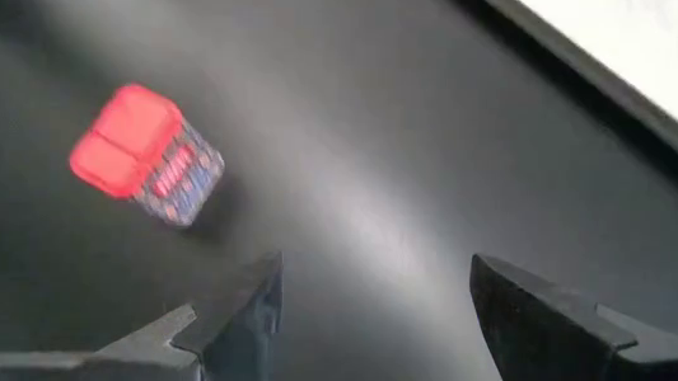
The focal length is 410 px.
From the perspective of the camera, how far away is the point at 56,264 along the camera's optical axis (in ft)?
1.044

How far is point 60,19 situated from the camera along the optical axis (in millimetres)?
407

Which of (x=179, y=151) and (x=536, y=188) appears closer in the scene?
(x=179, y=151)

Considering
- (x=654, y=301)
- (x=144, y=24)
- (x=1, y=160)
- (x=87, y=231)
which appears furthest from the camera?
(x=144, y=24)

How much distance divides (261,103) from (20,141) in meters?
0.215

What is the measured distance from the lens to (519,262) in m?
0.285

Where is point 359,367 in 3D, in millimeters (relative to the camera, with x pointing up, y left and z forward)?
(-118, -14, 271)

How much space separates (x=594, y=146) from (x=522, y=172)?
59 millimetres

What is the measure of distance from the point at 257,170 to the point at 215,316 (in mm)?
267

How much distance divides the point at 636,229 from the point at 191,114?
13.87 inches

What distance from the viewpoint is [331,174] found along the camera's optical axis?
322 millimetres

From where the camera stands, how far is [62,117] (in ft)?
1.202

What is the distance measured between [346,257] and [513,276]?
214 millimetres

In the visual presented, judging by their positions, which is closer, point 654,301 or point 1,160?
point 654,301

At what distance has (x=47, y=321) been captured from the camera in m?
0.303

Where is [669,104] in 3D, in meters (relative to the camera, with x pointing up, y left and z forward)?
(0.062, -0.240, 0.297)

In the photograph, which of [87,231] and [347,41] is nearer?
[87,231]

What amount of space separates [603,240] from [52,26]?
1.698 ft

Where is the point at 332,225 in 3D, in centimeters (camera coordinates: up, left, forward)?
(-2.6, 0.5, 30.8)

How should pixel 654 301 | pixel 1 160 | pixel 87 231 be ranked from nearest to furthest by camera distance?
pixel 654 301
pixel 87 231
pixel 1 160

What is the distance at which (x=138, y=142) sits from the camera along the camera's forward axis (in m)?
0.250

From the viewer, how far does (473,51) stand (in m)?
0.347

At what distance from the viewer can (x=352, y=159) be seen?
325mm
